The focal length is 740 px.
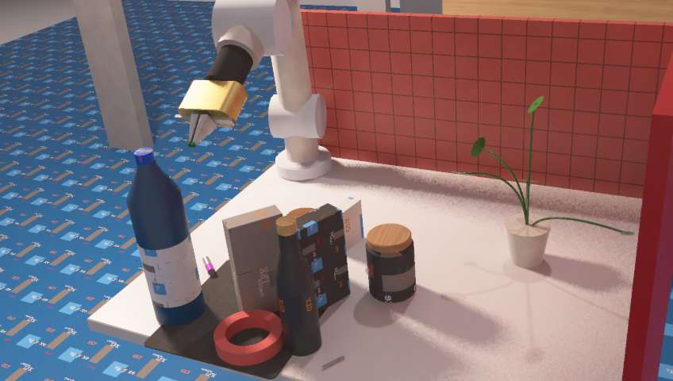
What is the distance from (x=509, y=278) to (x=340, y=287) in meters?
0.300

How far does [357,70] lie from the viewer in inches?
66.02

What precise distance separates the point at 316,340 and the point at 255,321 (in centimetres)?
12.6

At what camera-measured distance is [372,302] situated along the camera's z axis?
4.213ft

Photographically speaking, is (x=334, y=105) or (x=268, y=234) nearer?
(x=268, y=234)

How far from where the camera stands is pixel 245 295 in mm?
1243

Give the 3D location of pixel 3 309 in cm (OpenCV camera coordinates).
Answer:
(-118.2, 42.4, 263.5)

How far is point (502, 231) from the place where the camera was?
145.0 cm

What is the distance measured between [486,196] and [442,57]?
309 millimetres

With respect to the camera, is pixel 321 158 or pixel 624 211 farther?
pixel 321 158

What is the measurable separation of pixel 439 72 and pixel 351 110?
0.244 metres

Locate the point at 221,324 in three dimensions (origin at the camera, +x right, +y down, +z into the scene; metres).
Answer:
(-0.190, 0.221, 1.226)

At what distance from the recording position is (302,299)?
112.5 cm

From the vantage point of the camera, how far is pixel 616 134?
4.835ft

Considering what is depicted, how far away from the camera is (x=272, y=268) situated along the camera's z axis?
124.3cm

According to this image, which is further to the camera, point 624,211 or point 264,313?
point 624,211

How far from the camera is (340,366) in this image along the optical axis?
114.8 cm
